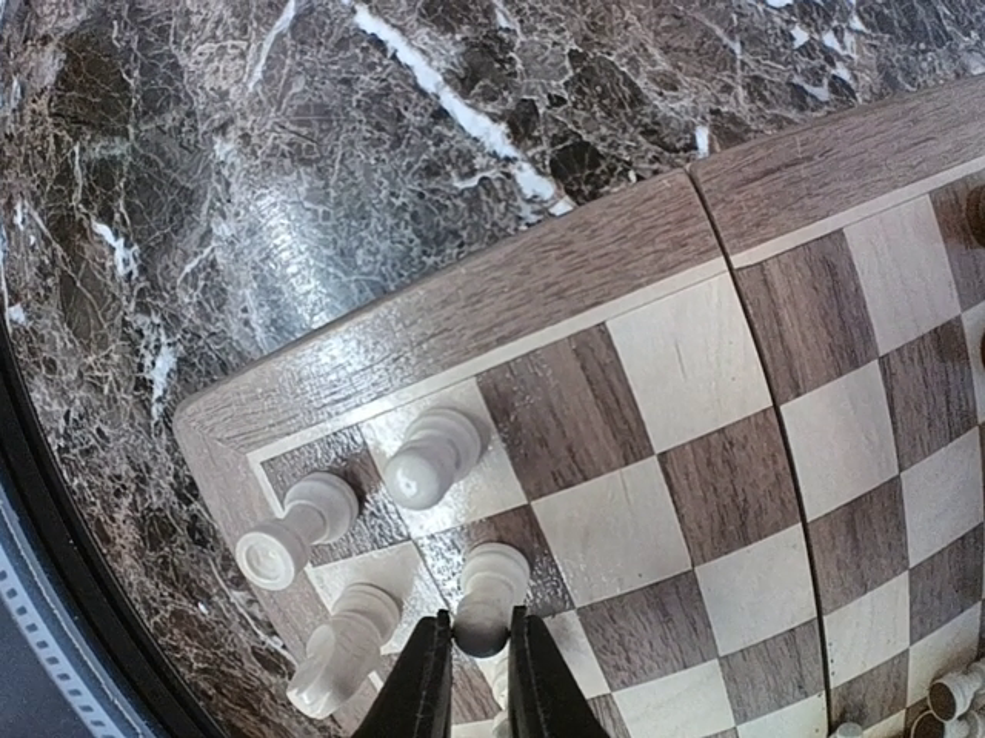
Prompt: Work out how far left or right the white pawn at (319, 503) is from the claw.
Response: Left 0.035 meters.

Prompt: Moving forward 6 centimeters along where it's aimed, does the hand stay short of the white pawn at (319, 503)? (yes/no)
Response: No.

